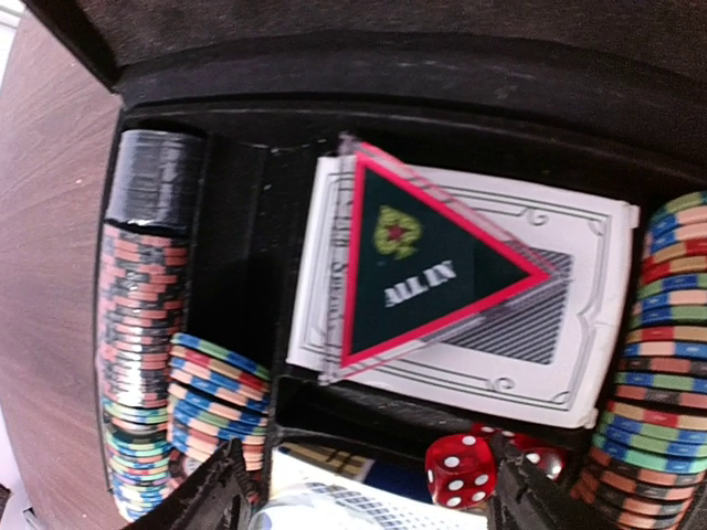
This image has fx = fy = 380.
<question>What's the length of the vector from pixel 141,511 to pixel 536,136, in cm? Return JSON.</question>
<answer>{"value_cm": 20.8}</answer>
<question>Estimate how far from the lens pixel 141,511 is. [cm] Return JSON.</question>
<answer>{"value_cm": 12.6}</answer>
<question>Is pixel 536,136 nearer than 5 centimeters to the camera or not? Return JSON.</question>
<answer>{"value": false}</answer>
